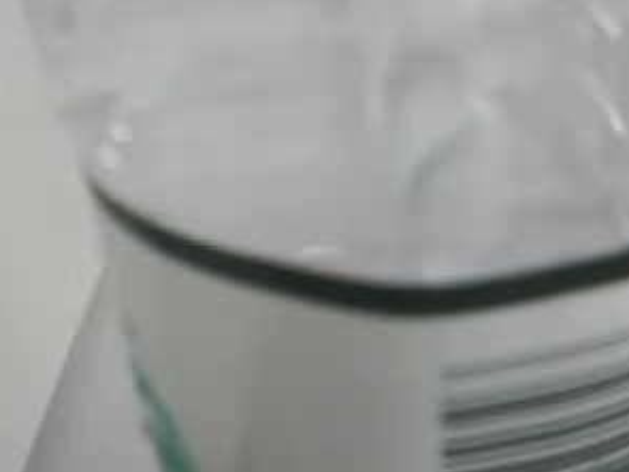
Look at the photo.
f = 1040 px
Give me the range from the camera to the spot at pixel (65, 263). [centimeters] Just the number. 39.7
Camera distance of the spot at pixel (71, 347) (centimeters)? Just the number. 39.5
Is the spot at pixel (52, 306) less than 17cm out from the lens? Return a boolean. False
Can you estimate how far the spot at pixel (13, 144) is from the spot at pixel (67, 246) (centimeters)? Just the number. 4.4
Range to the spot at pixel (22, 462) (centimeters)? Just the number. 36.7
